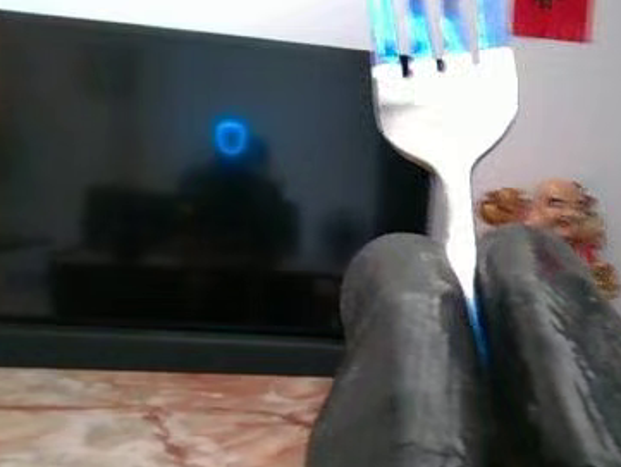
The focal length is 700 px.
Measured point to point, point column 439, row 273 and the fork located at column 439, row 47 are 0.047m apart.
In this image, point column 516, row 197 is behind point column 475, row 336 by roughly 1.294m.
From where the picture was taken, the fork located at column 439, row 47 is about 0.114m away.
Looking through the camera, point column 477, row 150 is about 0.111m away.
